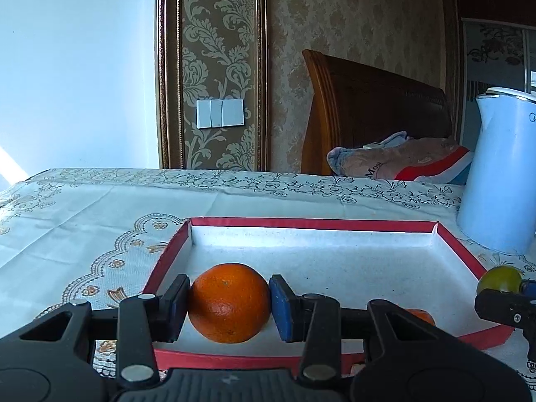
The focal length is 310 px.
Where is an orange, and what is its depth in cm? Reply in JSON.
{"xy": [229, 303], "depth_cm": 13.3}
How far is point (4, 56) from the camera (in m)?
0.628
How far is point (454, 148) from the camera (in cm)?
151.4
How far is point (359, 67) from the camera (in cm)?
132.4
